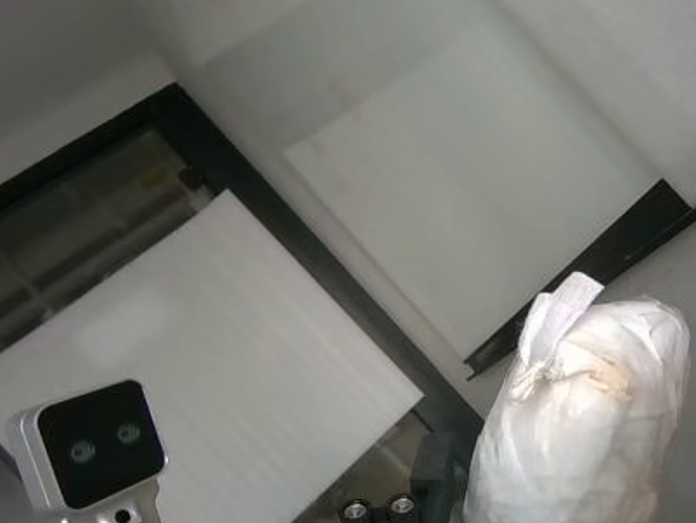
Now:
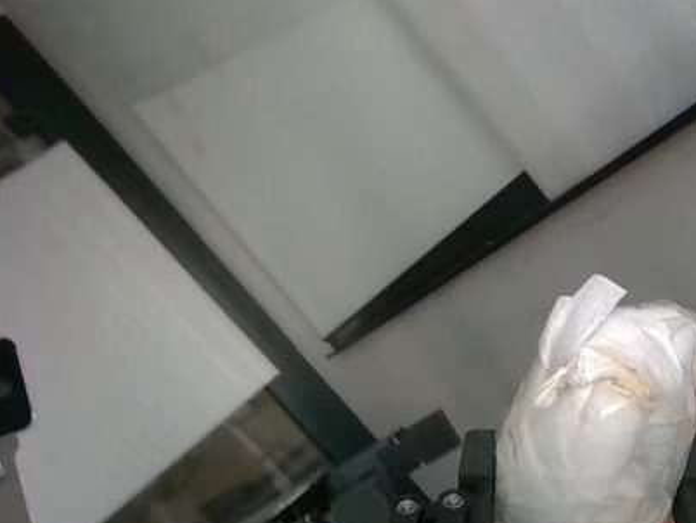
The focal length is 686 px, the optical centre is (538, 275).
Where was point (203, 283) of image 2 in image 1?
[351, 312]
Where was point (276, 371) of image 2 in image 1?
[420, 394]
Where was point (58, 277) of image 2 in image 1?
[226, 314]
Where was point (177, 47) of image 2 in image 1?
[319, 92]
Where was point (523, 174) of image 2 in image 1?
[662, 182]
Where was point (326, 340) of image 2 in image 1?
[466, 362]
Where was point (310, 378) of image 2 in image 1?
[452, 399]
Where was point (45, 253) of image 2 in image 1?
[216, 292]
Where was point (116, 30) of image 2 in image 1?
[267, 83]
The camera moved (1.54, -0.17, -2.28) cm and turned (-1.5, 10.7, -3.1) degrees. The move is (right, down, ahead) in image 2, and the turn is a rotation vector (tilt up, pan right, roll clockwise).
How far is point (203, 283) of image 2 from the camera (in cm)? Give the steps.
Match in image 1: (351, 312)
Lens distortion: small
With the camera's turn undone = (351, 312) rotated by (1.5, -10.7, 3.1) degrees = (203, 281)
Parallax in y = 281 - 283 = -2 px, too small to triangulate
Depth by eye: about 233.3 cm
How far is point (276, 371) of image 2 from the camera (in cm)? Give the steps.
Match in image 1: (420, 394)
Lens distortion: small
With the camera's turn undone = (420, 394) rotated by (1.5, -10.7, 3.1) degrees = (277, 371)
Parallax in x = 277 - 276 = 1 px, too small to triangulate
Depth by eye: about 237.5 cm
